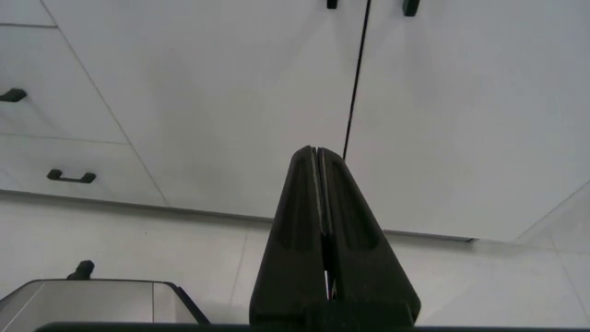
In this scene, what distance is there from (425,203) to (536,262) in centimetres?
35.5

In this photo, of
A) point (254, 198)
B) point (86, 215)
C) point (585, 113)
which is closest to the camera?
point (585, 113)

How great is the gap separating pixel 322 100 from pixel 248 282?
443 mm

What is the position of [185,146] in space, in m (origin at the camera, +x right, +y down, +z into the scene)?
(-0.185, -0.034, 0.509)

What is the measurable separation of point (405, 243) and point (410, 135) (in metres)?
0.359

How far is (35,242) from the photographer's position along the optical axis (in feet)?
2.345

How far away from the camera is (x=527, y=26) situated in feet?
1.018

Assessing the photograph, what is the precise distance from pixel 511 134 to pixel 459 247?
373 millimetres

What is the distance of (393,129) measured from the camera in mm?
439

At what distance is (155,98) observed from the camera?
0.436 m

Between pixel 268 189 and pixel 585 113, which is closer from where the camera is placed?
pixel 585 113

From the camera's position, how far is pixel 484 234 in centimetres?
63.3

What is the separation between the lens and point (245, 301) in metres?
0.630

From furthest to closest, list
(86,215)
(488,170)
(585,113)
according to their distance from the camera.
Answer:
1. (86,215)
2. (488,170)
3. (585,113)

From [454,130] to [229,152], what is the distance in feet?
1.157

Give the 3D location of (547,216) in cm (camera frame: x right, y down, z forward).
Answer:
(47.9, 9.5, 56.5)

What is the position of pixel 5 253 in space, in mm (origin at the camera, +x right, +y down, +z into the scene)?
(-682, 204, 699)

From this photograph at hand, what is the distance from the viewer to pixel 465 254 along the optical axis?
69.1cm

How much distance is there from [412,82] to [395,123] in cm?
6.9

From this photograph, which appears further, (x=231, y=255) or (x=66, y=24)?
(x=231, y=255)

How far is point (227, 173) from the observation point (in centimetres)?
55.8

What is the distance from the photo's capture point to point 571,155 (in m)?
0.442

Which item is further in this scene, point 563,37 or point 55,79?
point 55,79
